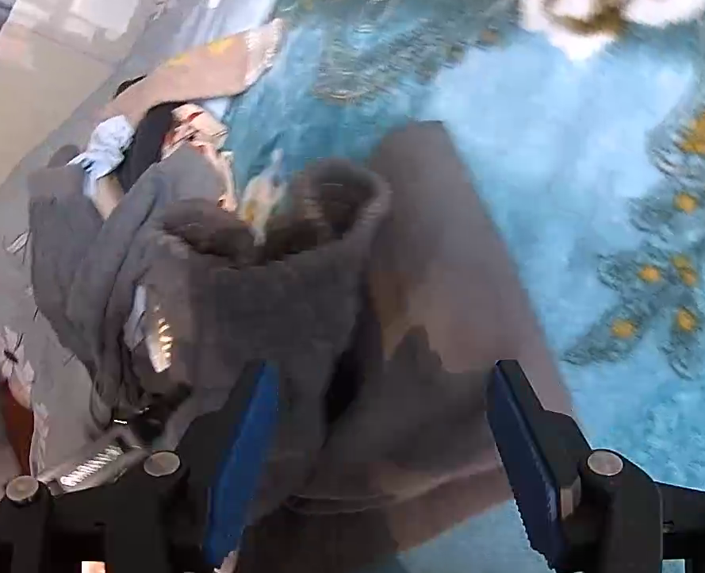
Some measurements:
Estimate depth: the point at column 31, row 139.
About 1462 mm.
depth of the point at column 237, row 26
It's about 569 mm away.
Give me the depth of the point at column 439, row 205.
Depth: 224 mm.
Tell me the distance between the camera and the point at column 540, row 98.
It's 230 mm away.
